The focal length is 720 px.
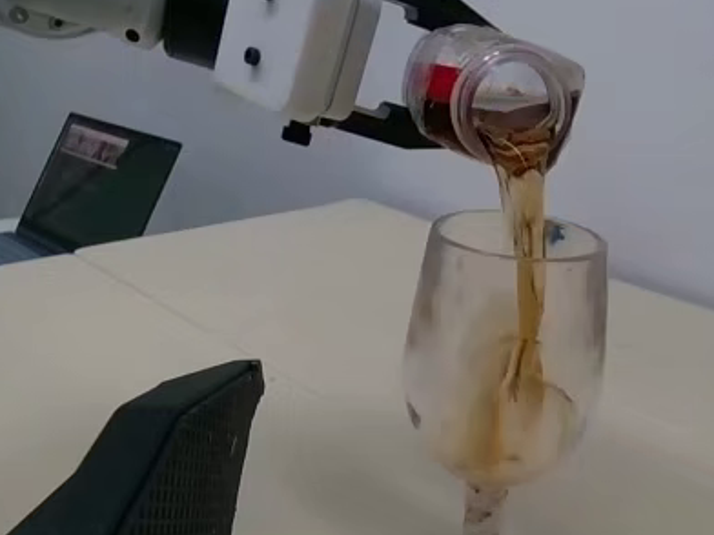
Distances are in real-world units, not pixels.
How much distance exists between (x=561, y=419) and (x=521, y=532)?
137 mm

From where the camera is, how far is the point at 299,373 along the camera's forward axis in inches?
19.19

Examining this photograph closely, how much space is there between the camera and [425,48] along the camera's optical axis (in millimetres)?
246

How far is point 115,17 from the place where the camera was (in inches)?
10.10

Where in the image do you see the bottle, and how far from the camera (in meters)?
[487,95], 0.228 meters

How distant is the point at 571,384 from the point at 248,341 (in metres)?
0.34

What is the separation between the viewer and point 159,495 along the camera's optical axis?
7.0cm

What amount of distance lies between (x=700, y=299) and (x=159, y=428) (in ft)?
2.19

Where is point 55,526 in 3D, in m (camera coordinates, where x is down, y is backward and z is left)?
(0.023, -0.064, 0.026)

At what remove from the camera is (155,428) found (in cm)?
7.6

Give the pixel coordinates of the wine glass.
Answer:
[505, 352]

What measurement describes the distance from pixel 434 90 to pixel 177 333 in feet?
1.18

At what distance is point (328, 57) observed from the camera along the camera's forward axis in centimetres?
21.5

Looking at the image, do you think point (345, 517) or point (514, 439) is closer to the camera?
point (514, 439)

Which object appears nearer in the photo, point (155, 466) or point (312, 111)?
point (155, 466)

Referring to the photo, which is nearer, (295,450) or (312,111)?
(312,111)

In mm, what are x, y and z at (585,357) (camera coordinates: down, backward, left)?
(29, -223, -73)

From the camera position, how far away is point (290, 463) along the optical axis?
0.39 meters

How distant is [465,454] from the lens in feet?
0.75
